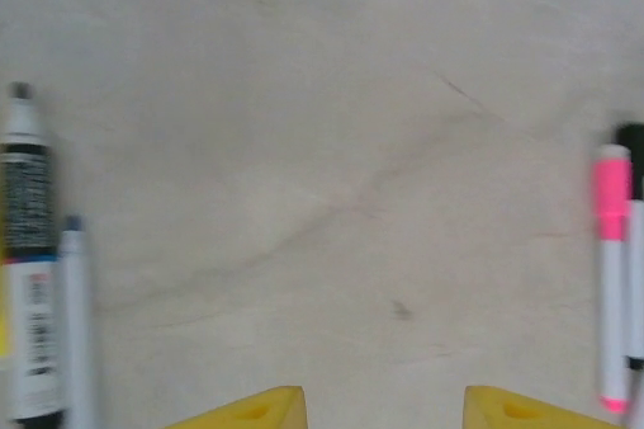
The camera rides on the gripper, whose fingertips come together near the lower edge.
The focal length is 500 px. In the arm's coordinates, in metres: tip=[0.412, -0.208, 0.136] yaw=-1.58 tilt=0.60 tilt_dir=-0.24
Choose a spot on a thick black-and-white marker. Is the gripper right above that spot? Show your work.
Thick black-and-white marker: at (31, 287)
Where the gripper would land: (340, 346)
Offset right in the picture ≈ -0.113 m
Offset up in the picture ≈ 0.024 m
Picture right, in the arm's axes = (cos(yaw), sin(yaw)) = (cos(-1.58), sin(-1.58)) = (-0.009, -1.000)
Picture up, in the arm's axes = (-sin(yaw), cos(yaw)) = (1.000, -0.009)
Move = offset right * picture right + offset up * picture up = -0.113 * (-0.009, -1.000) + 0.024 * (1.000, -0.009) = (0.025, 0.113) m
Target = tip + move = (0.412, -0.208) + (0.025, 0.113) = (0.437, -0.095) m
Length of the move = sqrt(0.025^2 + 0.113^2) = 0.116 m
Lined up (within 0.02 m)? 0.116 >= 0.02, so no
